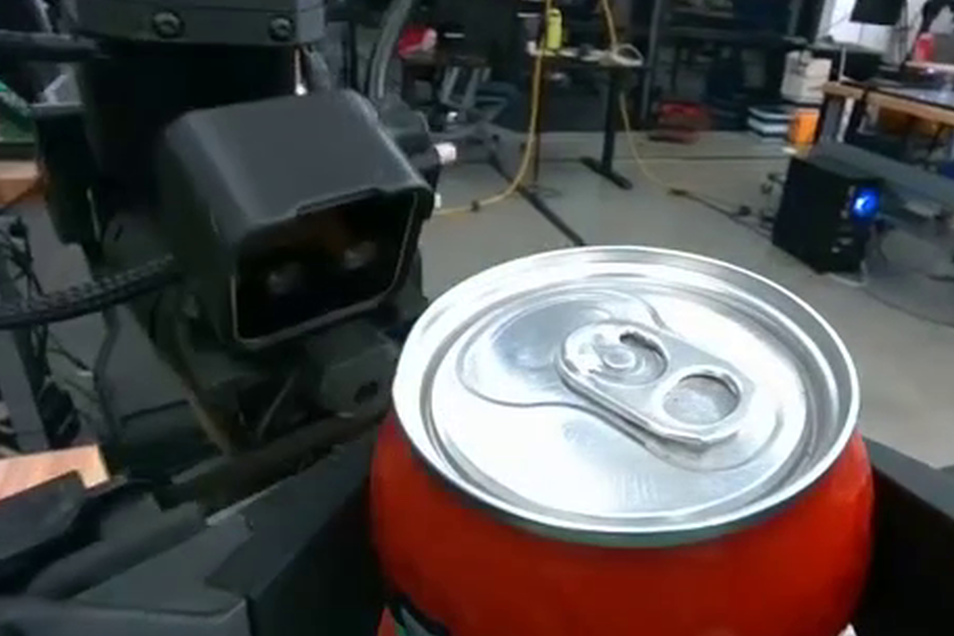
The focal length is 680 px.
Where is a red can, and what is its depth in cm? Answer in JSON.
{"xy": [625, 476], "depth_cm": 7.0}
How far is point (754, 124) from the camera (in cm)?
530.6
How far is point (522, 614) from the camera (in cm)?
6.7
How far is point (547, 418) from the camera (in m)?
0.076
